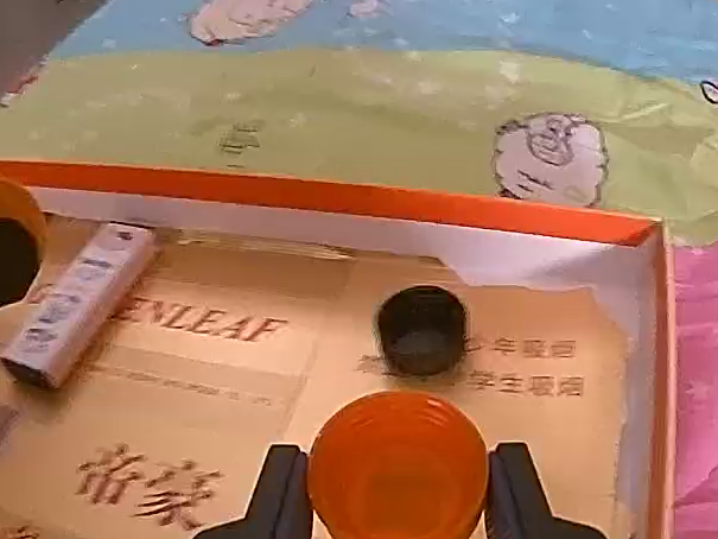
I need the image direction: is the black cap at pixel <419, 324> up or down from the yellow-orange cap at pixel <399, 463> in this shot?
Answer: up
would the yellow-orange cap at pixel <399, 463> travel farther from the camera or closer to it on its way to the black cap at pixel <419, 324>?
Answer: farther
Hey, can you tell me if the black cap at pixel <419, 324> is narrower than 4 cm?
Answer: yes
